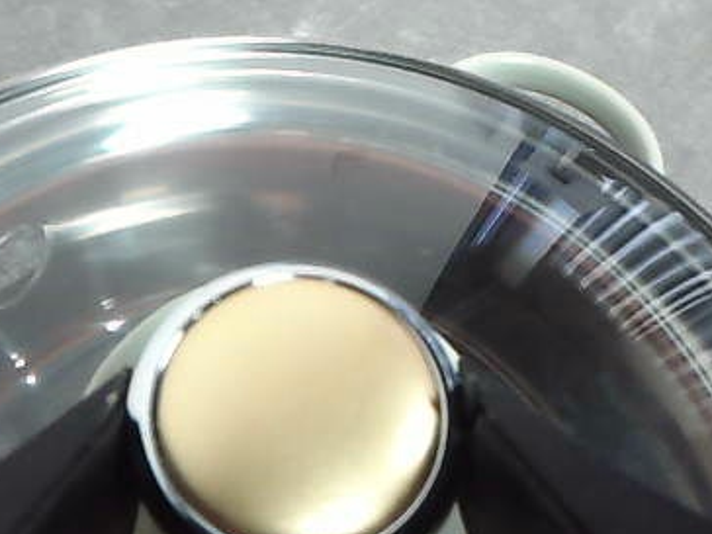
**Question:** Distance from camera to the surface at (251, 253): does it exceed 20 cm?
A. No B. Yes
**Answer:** B. Yes

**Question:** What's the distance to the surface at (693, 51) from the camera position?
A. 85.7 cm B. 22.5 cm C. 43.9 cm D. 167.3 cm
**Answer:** C. 43.9 cm

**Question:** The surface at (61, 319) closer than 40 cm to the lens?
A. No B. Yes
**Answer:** B. Yes

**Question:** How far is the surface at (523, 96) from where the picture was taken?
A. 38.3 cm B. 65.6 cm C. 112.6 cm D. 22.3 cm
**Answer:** D. 22.3 cm

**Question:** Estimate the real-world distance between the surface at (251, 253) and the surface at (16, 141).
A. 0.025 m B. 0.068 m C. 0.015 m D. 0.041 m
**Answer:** B. 0.068 m

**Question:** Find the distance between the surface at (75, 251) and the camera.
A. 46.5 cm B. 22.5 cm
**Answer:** B. 22.5 cm

